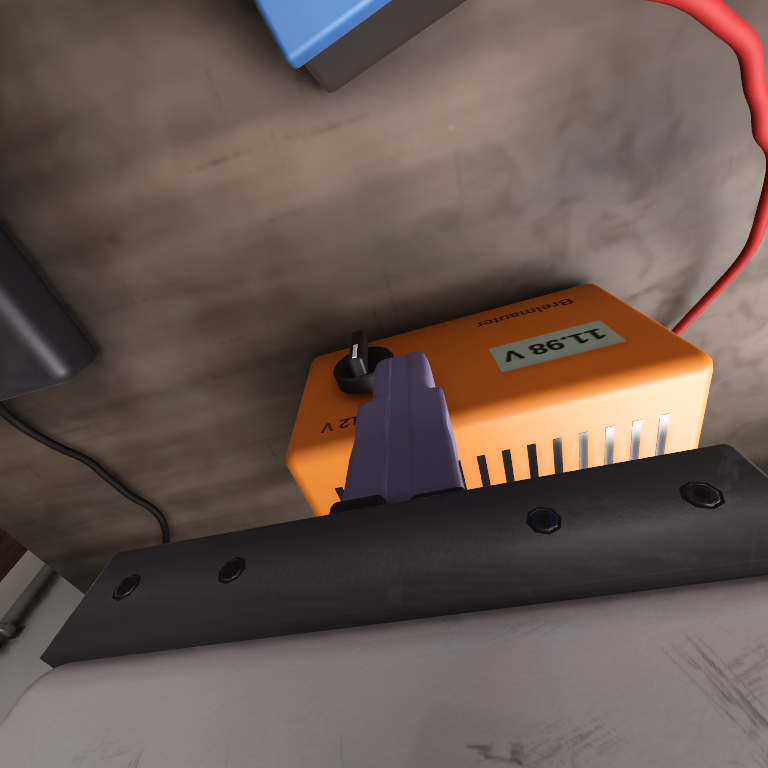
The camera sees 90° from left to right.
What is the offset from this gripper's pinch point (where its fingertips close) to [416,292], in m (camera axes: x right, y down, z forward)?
(0.013, -0.058, 0.102)

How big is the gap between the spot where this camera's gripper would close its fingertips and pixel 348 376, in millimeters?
62

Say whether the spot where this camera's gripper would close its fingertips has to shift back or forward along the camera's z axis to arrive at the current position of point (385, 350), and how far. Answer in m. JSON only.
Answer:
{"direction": "forward", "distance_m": 0.069}

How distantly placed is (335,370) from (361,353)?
0.98 inches

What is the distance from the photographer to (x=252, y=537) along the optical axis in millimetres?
69

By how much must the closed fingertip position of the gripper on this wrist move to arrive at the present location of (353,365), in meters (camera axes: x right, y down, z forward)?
(-0.024, -0.007, 0.046)

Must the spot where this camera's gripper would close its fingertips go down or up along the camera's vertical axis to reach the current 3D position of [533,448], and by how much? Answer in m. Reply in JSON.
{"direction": "down", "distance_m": 0.033}

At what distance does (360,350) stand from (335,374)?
2.2cm

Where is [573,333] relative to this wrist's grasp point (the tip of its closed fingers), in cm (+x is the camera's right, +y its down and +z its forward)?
(9.1, -2.4, 5.0)

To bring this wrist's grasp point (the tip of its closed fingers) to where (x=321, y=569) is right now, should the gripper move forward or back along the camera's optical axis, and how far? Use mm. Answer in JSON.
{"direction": "back", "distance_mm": 93}

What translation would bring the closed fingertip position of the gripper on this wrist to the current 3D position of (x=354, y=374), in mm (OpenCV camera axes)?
(-24, -2, 50)

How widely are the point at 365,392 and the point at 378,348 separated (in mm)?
32

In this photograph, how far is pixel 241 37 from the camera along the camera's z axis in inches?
7.30

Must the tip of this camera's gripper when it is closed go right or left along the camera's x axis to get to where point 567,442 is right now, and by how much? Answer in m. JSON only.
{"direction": "right", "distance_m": 0.078}

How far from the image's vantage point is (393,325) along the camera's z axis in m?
0.266

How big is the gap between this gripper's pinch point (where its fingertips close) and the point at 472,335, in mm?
96

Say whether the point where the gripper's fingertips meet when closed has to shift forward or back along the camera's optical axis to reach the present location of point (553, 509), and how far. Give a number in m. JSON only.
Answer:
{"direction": "back", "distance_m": 0.096}

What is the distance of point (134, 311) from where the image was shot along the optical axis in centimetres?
25.6

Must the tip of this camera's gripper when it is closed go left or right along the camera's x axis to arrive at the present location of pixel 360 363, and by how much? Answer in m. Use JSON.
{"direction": "left", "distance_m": 0.021}

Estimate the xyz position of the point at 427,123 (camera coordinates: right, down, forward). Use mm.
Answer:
(23, -139, 206)
